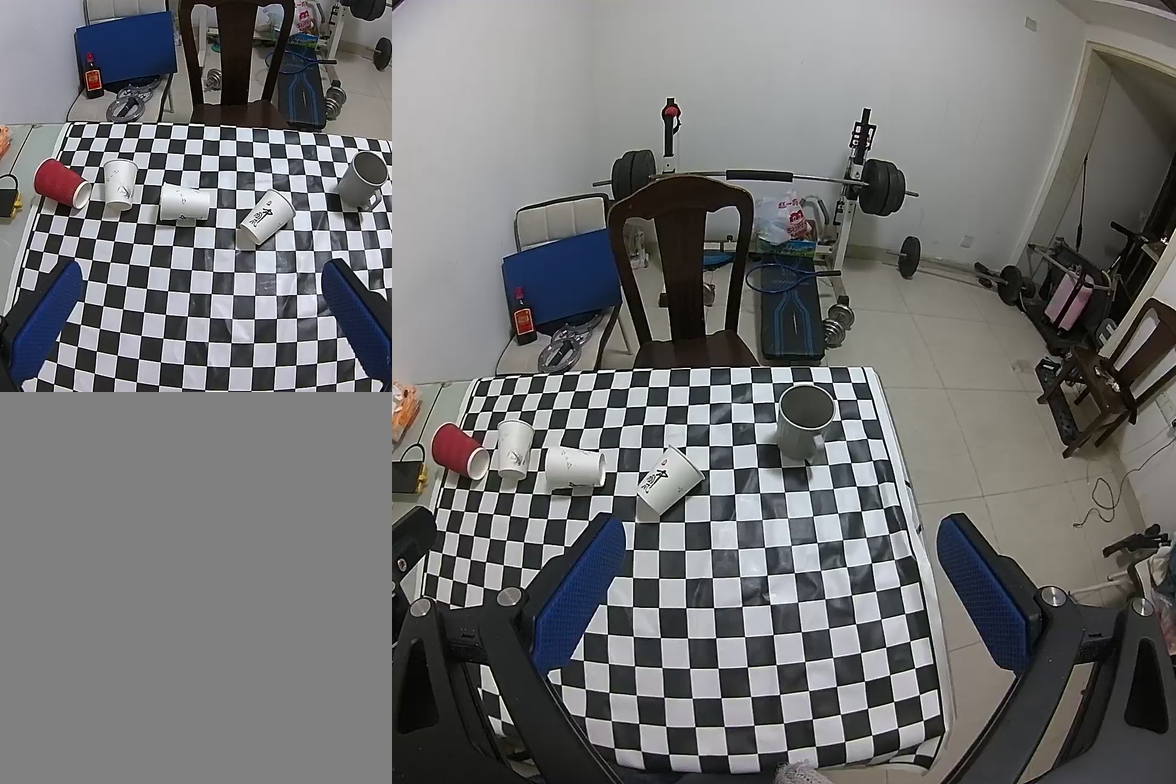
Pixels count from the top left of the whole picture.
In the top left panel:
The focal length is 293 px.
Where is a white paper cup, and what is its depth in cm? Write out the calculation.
Pixel: (119, 184)
Edge pixels: (120, 159), (120, 211)
Apparent size = 211 - 159 = 52 px
Actual size ~ 10.3 cm
Distance from the camera = focal length * actual size / apparent size = 293 * 10.3 / 52 = 58.0 cm
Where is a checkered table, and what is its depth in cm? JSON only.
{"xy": [198, 303], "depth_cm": 47.2}
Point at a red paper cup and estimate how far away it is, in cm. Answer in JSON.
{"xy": [62, 182], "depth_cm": 53.8}
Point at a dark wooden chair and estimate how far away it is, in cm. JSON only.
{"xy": [236, 53], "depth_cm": 103.7}
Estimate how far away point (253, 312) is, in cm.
46.0
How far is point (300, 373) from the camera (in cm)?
39.1
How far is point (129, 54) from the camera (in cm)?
118.8
